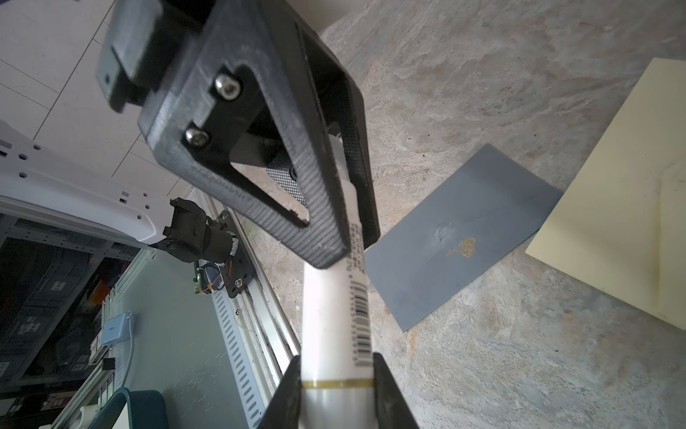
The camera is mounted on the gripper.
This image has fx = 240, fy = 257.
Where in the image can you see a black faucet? I can't spot any black faucet.
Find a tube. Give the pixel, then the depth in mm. x=334, y=315, 79 mm
